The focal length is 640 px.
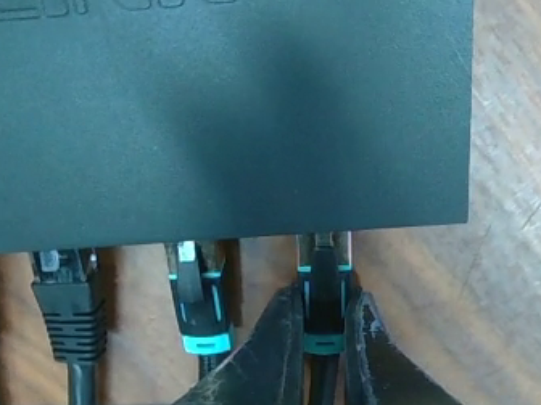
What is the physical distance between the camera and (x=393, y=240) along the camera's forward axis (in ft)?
0.486

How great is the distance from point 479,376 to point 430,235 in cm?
3.9

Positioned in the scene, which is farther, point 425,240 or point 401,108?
point 425,240

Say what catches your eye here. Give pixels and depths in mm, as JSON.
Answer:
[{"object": "switch", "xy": [124, 39], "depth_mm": 119}, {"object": "plug", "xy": [324, 296], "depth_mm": 137}]

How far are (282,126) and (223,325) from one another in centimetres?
5.0

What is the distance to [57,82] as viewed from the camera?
121 millimetres

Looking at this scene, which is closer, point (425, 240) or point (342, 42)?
point (342, 42)

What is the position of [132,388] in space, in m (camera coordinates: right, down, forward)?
(-0.035, 0.047, 0.163)

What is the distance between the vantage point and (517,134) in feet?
0.459

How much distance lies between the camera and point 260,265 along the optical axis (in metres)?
0.153

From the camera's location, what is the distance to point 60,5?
11.8 cm

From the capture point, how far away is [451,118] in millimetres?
117

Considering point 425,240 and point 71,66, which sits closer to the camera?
point 71,66

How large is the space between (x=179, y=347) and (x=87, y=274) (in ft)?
0.100

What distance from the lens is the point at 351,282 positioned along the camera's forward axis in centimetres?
14.0

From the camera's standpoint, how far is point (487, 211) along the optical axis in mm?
144

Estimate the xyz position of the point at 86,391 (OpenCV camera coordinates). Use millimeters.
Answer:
(-44, 46, 155)

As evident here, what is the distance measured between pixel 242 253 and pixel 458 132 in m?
0.060
